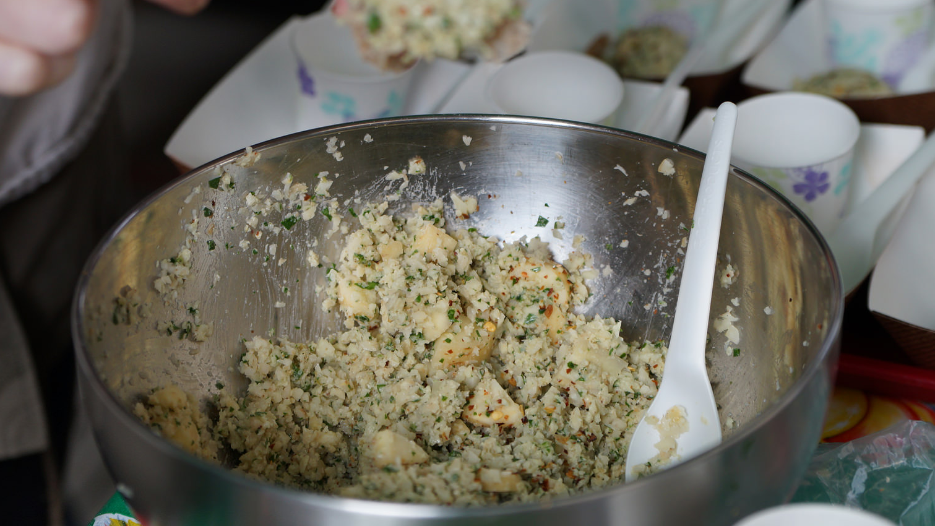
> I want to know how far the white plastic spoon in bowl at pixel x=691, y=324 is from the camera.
471 millimetres
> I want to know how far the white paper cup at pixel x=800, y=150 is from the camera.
633 millimetres
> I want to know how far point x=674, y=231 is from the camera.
516 millimetres
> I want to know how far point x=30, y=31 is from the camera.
383 millimetres
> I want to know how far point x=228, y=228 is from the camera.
507 millimetres
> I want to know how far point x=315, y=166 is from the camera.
519 millimetres
